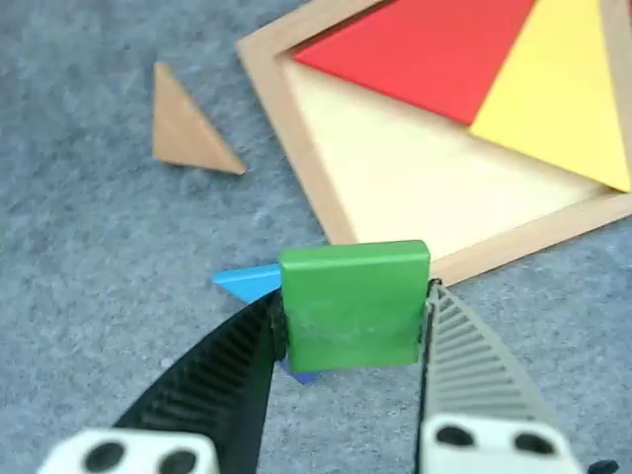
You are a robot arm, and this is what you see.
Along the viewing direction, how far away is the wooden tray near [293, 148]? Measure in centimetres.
around 16.4 centimetres
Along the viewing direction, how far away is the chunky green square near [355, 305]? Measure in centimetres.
around 12.3 centimetres
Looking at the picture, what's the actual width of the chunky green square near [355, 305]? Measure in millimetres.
around 39 millimetres
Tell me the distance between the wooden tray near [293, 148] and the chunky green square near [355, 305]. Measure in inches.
around 2.7 inches
